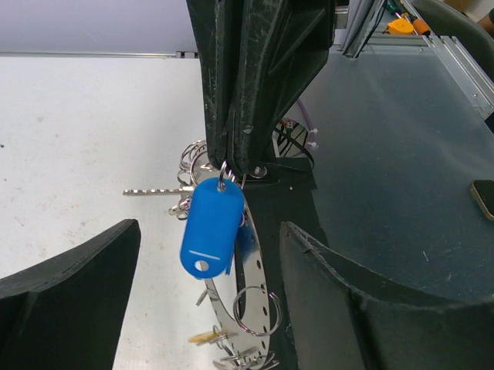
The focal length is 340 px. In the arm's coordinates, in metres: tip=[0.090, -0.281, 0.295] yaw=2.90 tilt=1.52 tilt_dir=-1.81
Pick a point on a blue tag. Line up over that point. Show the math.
Blue tag: pixel (215, 206)
Going straight down, the gripper lands at: (208, 227)
Gap right in the picture: about 0.002 m
Gap up in the picture: about -0.001 m
Picture right, in the arm's axes = (cos(yaw), sin(yaw)) = (cos(2.90), sin(2.90)) = (-0.971, 0.239)
Picture up, in the arm's axes = (-sin(yaw), cos(yaw)) = (-0.239, -0.971)
Move = gap right * picture right + gap up * picture up = 0.002 * (-0.971, 0.239) + (-0.001) * (-0.239, -0.971) = (-0.002, 0.001) m
Goal = tip + move = (0.090, -0.281) + (-0.002, 0.001) = (0.088, -0.280) m
Length of the move = sqrt((-0.002)^2 + 0.001^2) = 0.002 m
Lined up already (within 0.02 m)? 0.002 < 0.02, so yes
